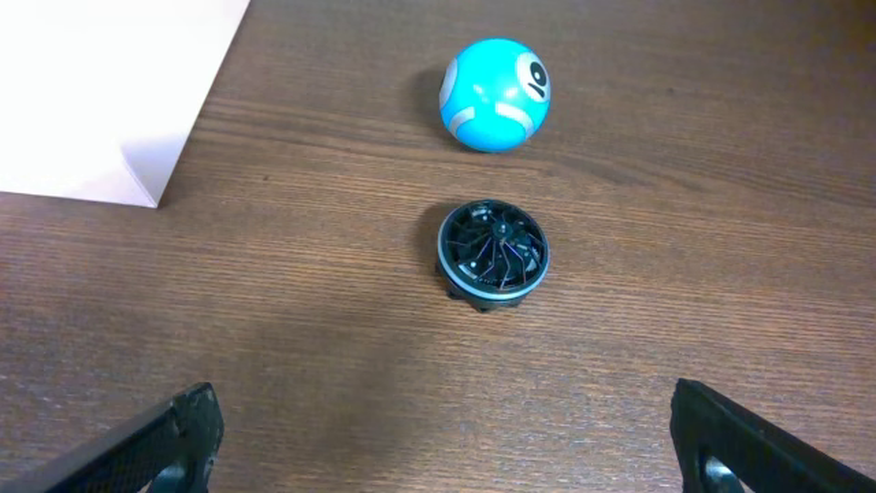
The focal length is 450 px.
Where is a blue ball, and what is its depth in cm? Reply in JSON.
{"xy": [494, 97], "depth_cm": 22.4}
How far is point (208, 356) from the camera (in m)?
0.19
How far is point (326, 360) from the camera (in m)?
0.20
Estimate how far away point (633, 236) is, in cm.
25.0
